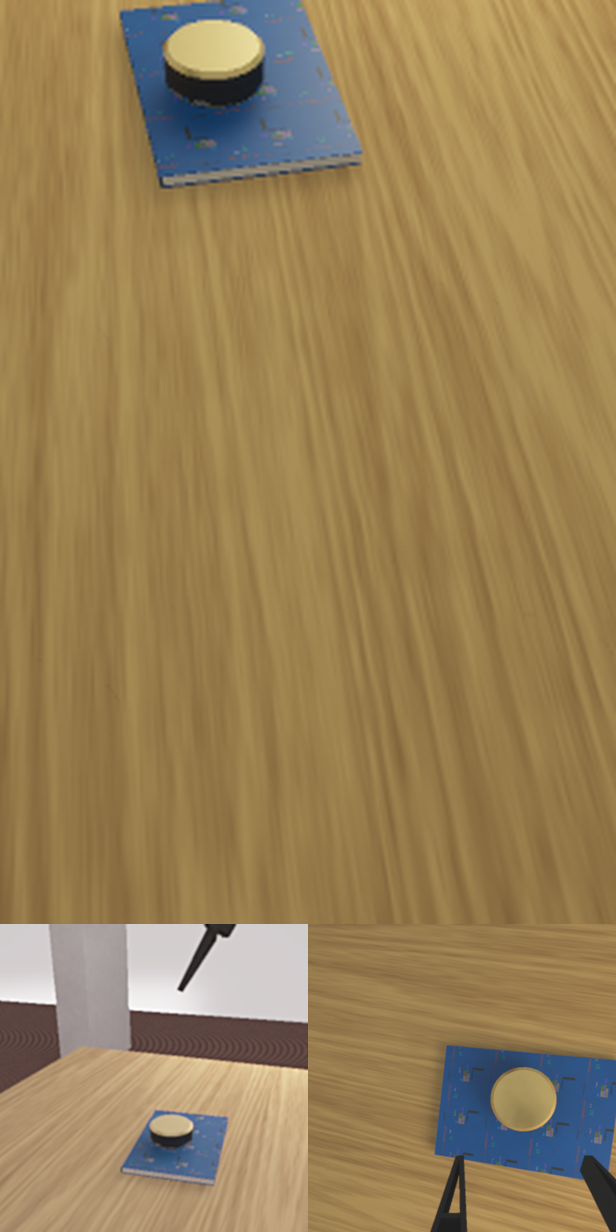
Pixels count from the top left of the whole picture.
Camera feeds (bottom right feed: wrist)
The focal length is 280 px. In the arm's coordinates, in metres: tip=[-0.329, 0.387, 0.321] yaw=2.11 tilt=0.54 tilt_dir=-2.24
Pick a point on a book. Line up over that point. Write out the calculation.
Book: at (545, 1145)
Where the gripper would land: (516, 1110)
Error right in the image ≈ 0.041 m
Error up in the image ≈ -0.050 m
Image right, in the arm's axes = (cos(yaw), sin(yaw)) = (cos(2.11), sin(2.11)) = (-0.513, 0.858)
Image up, in the arm's axes = (-sin(yaw), cos(yaw)) = (-0.858, -0.513)
Move = error right × image right + error up × image up = 0.041 × (-0.513, 0.858) + (-0.050) × (-0.858, -0.513) = (0.022, 0.061) m
Target = tip + move = (-0.329, 0.387) + (0.022, 0.061) = (-0.307, 0.448) m
Distance to move = √(0.022² + 0.061²) = 0.065 m
Lined up before the move (within 0.02 m)? 0.065 ≥ 0.02, so no
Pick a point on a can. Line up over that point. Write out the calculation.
Can: at (523, 1098)
Where the gripper would land: (516, 1110)
Error right in the image ≈ 0.008 m
Error up in the image ≈ 0.016 m
Image right, in the arm's axes = (cos(yaw), sin(yaw)) = (cos(2.11), sin(2.11)) = (-0.513, 0.858)
Image up, in the arm's axes = (-sin(yaw), cos(yaw)) = (-0.858, -0.513)
Move = error right × image right + error up × image up = 0.008 × (-0.513, 0.858) + 0.016 × (-0.858, -0.513) = (-0.018, -0.001) m
Target = tip + move = (-0.329, 0.387) + (-0.018, -0.001) = (-0.347, 0.386) m
Distance to move = √((-0.018)² + (-0.001)²) = 0.018 m
Lined up before the move (within 0.02 m)? 0.018 < 0.02, so yes
